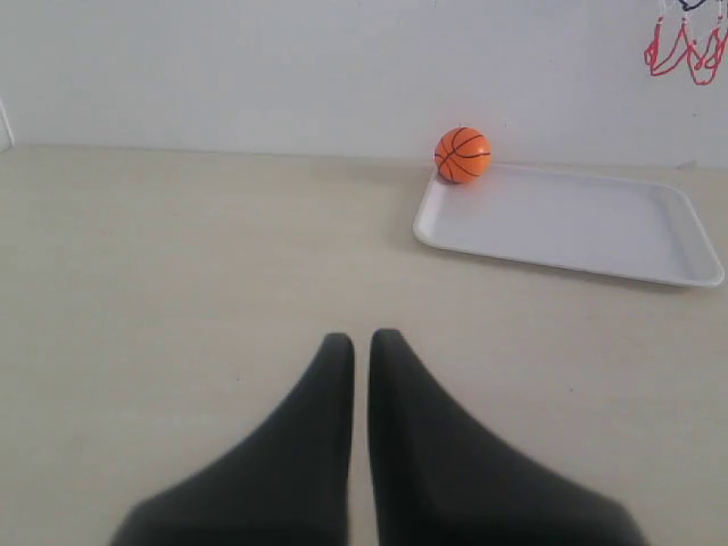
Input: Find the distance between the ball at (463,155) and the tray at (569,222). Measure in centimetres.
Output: 12.8 centimeters
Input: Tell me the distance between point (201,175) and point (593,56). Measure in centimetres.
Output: 44.5 centimeters
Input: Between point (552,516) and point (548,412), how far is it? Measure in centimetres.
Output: 32.8 centimeters
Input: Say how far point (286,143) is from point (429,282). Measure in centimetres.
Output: 29.9 centimeters
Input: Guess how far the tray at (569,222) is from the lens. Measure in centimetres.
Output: 55.5 centimeters
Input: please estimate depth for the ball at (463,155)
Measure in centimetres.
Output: 59.6 centimeters
